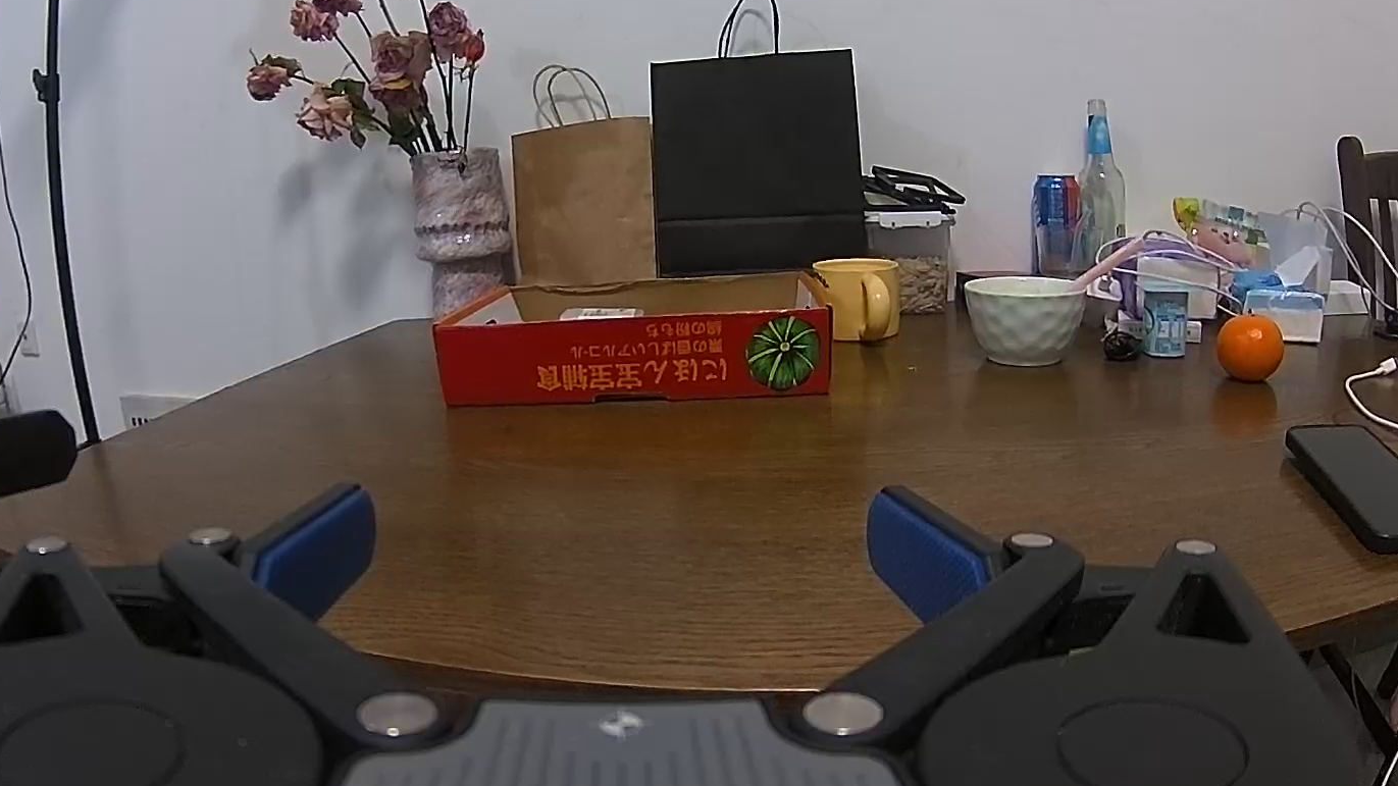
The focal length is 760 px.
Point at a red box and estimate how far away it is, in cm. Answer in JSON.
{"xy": [704, 338], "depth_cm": 59.5}
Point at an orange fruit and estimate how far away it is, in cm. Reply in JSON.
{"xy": [1247, 343], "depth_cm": 47.3}
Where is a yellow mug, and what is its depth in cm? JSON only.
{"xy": [863, 287], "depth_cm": 75.1}
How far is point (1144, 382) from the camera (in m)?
0.525
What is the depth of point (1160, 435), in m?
0.417
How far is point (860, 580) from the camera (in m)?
0.313
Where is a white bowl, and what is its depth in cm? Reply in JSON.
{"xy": [1027, 319], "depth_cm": 59.3}
